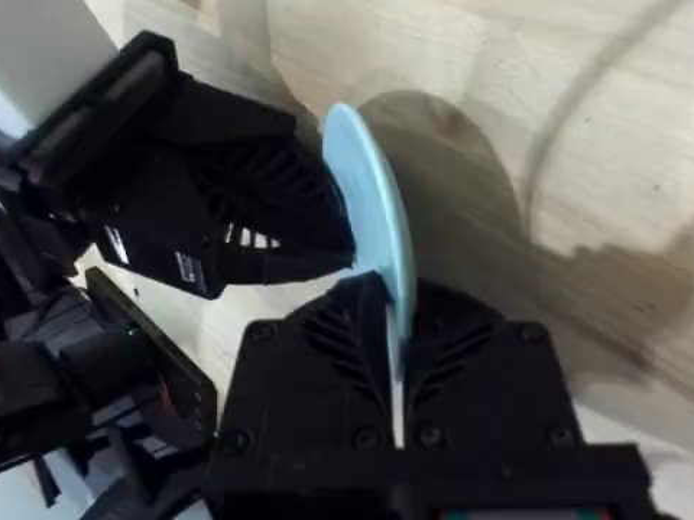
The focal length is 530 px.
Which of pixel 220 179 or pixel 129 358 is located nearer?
pixel 220 179

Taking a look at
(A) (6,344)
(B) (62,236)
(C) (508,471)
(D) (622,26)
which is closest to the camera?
(C) (508,471)

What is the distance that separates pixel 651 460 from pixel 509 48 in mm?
160

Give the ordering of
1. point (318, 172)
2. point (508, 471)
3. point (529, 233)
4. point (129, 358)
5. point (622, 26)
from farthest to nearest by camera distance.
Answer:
point (129, 358)
point (318, 172)
point (529, 233)
point (622, 26)
point (508, 471)

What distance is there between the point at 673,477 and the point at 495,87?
158 millimetres

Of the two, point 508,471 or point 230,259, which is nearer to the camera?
point 508,471

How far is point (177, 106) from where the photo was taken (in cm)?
23.7

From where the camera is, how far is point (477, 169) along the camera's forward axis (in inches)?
7.86

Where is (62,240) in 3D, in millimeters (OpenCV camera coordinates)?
(-110, -8, 215)

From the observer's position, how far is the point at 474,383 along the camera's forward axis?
0.422 feet

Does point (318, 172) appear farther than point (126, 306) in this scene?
No

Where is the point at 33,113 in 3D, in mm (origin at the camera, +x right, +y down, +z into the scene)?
(-113, -54, 202)

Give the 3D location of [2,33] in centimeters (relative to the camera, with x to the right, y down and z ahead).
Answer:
(-11.7, -7.7, 18.9)

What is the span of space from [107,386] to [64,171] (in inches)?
12.39

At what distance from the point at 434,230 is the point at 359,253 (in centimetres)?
3.4

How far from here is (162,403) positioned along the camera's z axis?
52.5cm

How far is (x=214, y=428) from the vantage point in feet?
1.573

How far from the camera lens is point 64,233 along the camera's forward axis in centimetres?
21.4

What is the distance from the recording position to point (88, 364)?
0.456 metres

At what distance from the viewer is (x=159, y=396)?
52.4 centimetres

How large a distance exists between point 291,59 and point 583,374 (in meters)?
0.189

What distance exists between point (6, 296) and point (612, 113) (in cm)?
155.2

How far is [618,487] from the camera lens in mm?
96
